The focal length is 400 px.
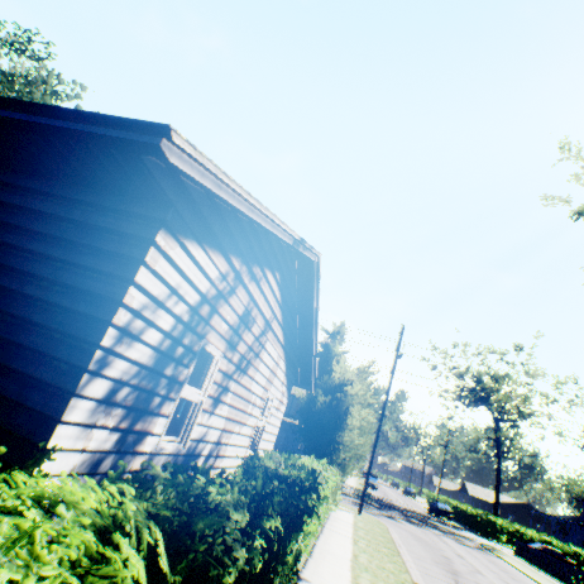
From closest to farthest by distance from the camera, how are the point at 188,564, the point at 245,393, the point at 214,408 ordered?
the point at 188,564 < the point at 214,408 < the point at 245,393

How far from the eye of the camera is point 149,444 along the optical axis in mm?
5323

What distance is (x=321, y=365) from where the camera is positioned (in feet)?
254

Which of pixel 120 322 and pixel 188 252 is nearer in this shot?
pixel 120 322

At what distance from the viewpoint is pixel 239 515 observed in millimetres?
3654

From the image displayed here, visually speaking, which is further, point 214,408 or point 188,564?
point 214,408

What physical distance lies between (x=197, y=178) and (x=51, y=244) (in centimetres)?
197

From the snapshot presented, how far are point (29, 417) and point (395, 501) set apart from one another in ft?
186

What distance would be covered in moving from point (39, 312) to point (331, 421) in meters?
14.5

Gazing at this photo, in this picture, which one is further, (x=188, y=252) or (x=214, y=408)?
(x=214, y=408)

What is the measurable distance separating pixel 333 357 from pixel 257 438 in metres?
67.5

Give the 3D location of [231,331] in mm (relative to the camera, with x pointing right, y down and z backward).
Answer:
(-1053, 665, -7054)

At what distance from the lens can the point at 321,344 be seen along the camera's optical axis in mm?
79560

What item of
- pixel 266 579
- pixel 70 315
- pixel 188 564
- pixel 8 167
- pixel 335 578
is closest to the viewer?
pixel 188 564

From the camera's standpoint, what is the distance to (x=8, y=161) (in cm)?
472

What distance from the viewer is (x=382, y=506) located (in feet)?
125

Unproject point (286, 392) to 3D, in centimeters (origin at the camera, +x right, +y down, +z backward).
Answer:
(-20, 310, -1289)

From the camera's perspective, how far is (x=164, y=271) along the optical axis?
15.0 feet

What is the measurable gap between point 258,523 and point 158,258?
2879 millimetres

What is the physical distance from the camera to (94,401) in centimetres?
401

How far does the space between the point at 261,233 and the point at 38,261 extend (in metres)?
3.63

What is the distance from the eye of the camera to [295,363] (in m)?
13.1

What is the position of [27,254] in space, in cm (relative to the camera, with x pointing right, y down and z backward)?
(-292, -42, -440)
